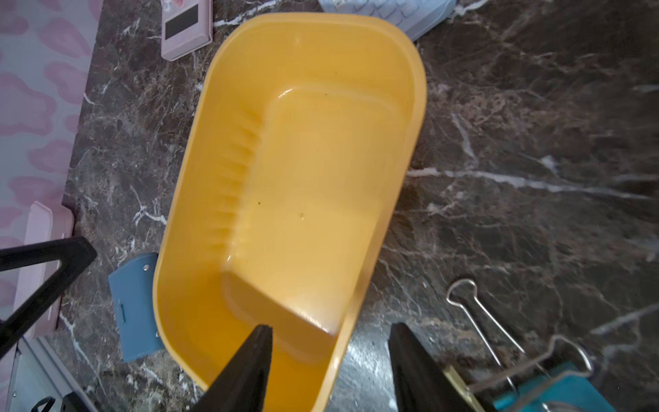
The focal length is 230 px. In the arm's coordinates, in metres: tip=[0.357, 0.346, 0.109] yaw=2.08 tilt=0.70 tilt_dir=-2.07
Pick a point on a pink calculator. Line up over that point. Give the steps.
Pink calculator: at (186, 33)
Going straight down, the gripper lands at: (352, 315)
Gap right in the picture ~ -0.216 m
Gap up in the picture ~ 0.259 m
Picture right, in the arm's axes = (cos(yaw), sin(yaw)) = (cos(2.08), sin(2.08)) = (-0.487, 0.873)
Picture up, in the arm's axes = (-sin(yaw), cos(yaw)) = (-0.873, -0.487)
Move = gap right * picture right + gap up * picture up = -0.216 * (-0.487, 0.873) + 0.259 * (-0.873, -0.487) = (-0.121, -0.315) m
New position = tip + move = (0.357, 0.346) + (-0.121, -0.315) = (0.236, 0.031) m
Length of the move = sqrt((-0.121)**2 + (-0.315)**2) = 0.337 m
Already lined up (within 0.02 m)? 0.337 >= 0.02, so no
